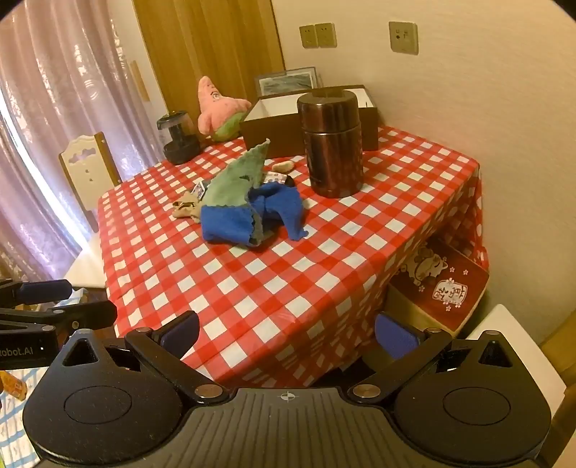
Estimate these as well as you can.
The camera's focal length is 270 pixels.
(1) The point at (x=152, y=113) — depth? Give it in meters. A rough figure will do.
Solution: 1.14
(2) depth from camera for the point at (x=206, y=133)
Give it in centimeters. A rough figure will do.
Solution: 76
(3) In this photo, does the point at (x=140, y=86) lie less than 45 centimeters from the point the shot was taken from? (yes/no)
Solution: No
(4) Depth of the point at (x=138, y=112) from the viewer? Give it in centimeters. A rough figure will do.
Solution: 130
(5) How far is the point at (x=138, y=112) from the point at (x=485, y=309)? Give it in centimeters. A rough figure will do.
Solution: 199
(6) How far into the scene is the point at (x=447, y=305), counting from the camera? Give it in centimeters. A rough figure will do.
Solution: 60
